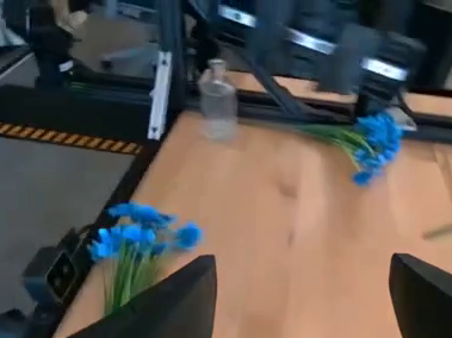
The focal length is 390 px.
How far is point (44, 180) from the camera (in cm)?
59.6
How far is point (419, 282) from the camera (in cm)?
8.8
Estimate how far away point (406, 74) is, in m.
0.34
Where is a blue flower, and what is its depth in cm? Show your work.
Position in the image: (187, 237)
Endpoints: (176, 247), (197, 226)
Apparent span = sqrt((197 - 176)^2 + (247 - 226)^2) = 30 px
Real span: about 3.9 cm
Distance = focal length * real span / apparent span = 390 * 3.9 / 30 = 50.7 cm
